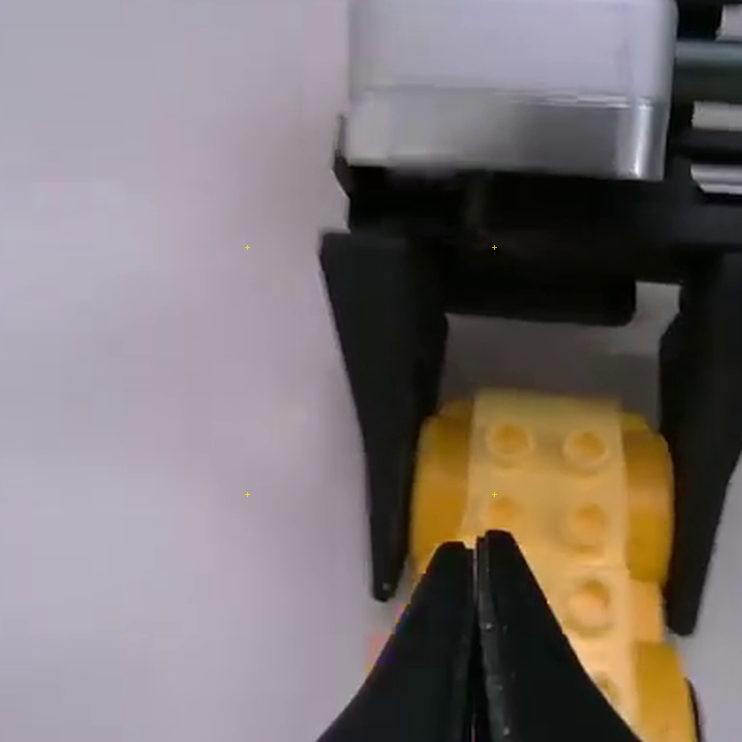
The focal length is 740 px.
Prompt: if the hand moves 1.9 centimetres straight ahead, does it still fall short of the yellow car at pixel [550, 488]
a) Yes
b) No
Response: a) Yes

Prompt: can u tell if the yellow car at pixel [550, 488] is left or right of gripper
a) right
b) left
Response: a) right

